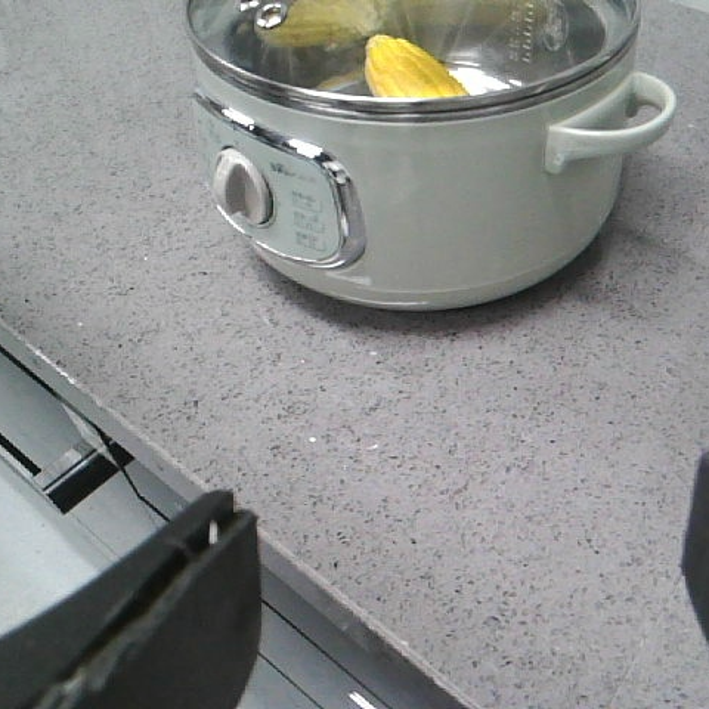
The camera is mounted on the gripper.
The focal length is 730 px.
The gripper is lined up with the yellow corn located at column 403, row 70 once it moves 3.5 centimeters left and 6.7 centimeters up.
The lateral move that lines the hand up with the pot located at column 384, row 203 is 3.7 centimeters left.
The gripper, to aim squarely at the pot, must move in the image up.
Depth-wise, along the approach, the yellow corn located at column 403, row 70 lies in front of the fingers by 36.4 centimeters.
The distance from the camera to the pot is 34.1 centimeters.
